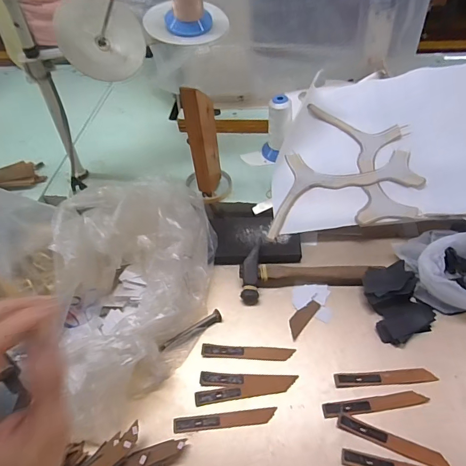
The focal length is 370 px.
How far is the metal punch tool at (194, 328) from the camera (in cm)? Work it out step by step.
Edges: (161, 351), (220, 312)
Physical size across the line of sight ≈ 10.1 cm
Apparent size = √((220 - 161)² + (351 - 312)²) = 71 px
Depth = focal length · physical size / apparent size = 370 · 10.1 / 71 = 52.6 cm
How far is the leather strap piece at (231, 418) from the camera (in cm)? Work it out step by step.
Edges: (173, 426), (273, 414)
Physical size across the line of sight ≈ 12.5 cm
Apparent size = √((273 - 173)² + (426 - 414)²) = 101 px
Depth = focal length · physical size / apparent size = 370 · 12.5 / 101 = 45.8 cm
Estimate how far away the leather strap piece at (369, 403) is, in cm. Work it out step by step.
Edges: (323, 413), (428, 397)
Physical size across the line of sight ≈ 13.2 cm
Apparent size = √((428 - 323)² + (413 - 397)²) = 106 px
Depth = focal length · physical size / apparent size = 370 · 13.2 / 106 = 46.1 cm
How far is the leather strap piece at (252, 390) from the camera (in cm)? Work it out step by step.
Edges: (194, 395), (297, 378)
Physical size across the line of sight ≈ 13.4 cm
Apparent size = √((297 - 194)² + (395 - 378)²) = 104 px
Depth = focal length · physical size / apparent size = 370 · 13.4 / 104 = 47.7 cm
